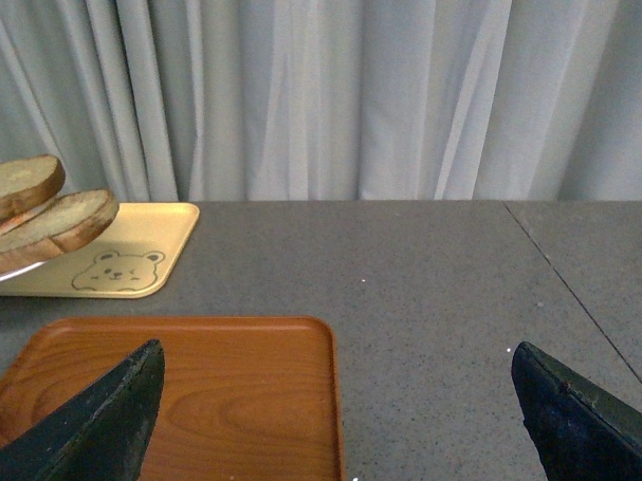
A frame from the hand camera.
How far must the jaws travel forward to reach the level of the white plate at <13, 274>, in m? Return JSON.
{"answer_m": 0.215}
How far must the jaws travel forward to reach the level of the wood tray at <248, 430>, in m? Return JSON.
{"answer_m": 0.150}
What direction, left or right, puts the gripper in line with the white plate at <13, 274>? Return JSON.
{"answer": "left"}
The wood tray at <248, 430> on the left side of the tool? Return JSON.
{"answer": true}
